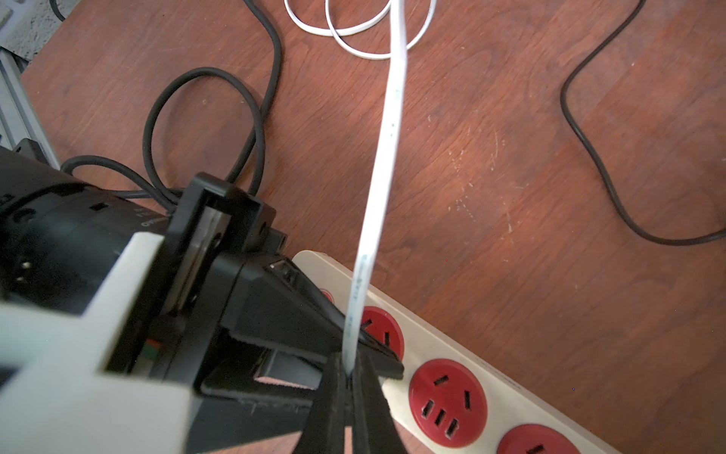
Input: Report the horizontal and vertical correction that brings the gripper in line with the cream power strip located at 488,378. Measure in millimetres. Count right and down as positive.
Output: (68, 35)
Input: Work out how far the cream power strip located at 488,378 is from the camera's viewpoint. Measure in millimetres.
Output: 128
